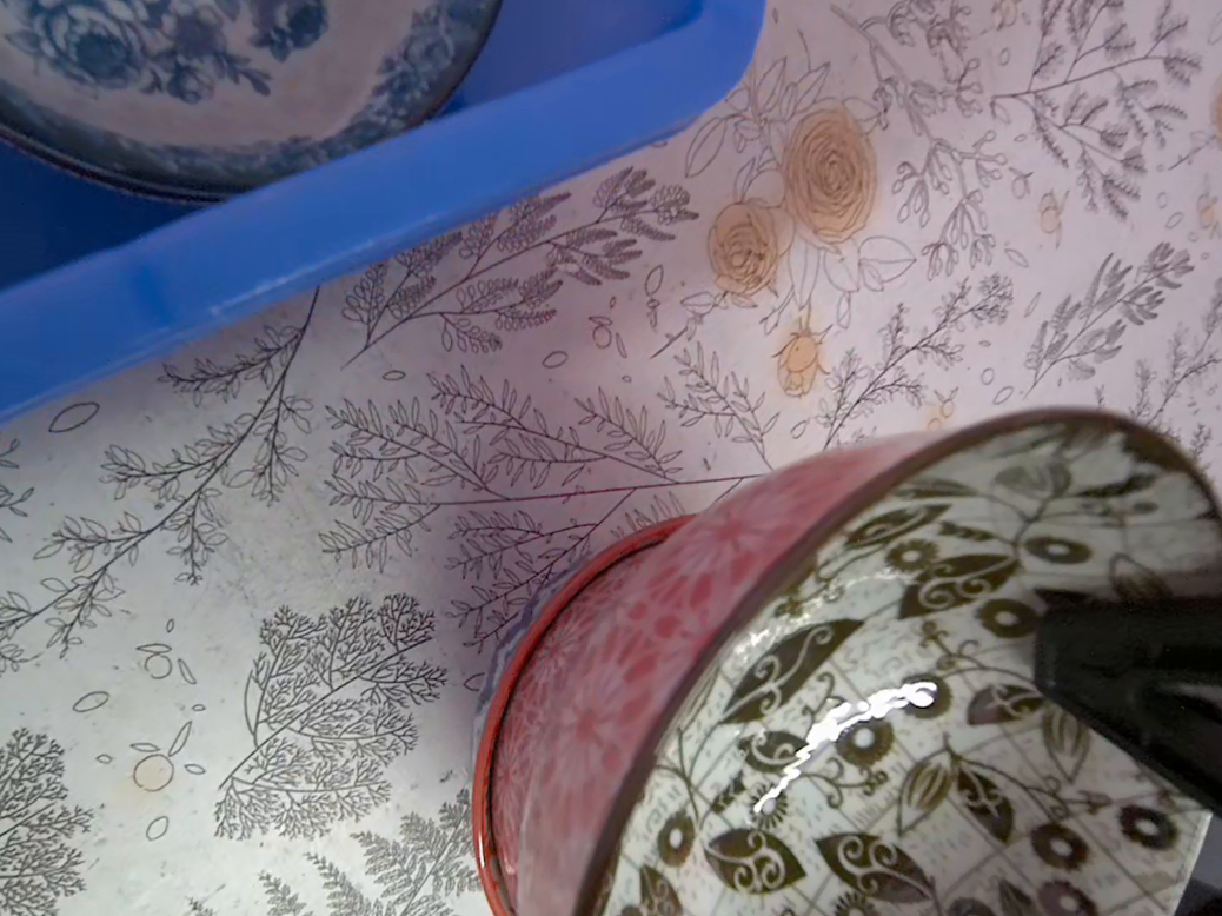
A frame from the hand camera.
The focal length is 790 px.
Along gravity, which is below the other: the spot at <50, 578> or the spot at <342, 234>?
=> spot at <50, 578>
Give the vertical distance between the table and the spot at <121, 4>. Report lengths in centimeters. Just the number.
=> 4.0
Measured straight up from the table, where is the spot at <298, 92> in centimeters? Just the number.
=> 4.8
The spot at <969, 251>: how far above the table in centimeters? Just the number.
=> 0.0
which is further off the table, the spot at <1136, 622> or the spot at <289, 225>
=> spot at <1136, 622>
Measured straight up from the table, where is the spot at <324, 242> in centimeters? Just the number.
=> 9.9
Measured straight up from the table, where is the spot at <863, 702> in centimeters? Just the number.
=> 10.3
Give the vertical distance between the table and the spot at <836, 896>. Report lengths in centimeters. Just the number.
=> 10.6
